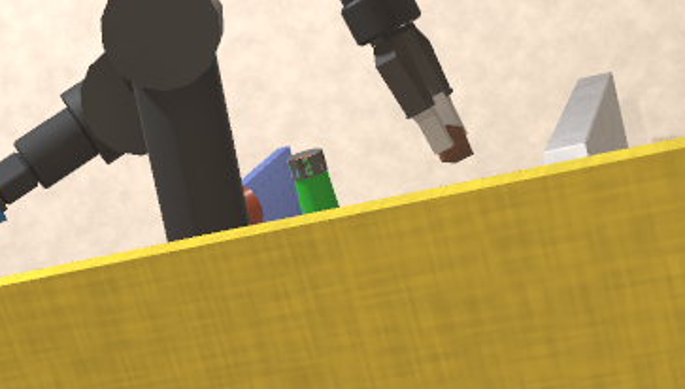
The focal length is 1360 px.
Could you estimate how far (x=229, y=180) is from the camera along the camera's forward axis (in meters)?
1.31

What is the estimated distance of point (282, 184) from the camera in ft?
6.99

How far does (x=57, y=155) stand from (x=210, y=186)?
162 mm

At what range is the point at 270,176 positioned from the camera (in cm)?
209.2

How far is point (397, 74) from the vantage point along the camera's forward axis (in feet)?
4.19

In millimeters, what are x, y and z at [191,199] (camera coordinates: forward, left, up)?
(1300, 145, -5)

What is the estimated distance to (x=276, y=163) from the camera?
2.13m

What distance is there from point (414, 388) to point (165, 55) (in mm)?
655

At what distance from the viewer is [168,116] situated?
1.28 meters

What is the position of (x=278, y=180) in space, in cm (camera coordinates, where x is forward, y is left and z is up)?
(212.0, 10.0, 2.2)

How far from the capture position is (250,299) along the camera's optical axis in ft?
2.23

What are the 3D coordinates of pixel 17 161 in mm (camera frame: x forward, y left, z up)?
(1348, 322, 33)

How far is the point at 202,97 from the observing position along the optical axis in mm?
1288

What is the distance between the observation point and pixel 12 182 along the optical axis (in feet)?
4.31
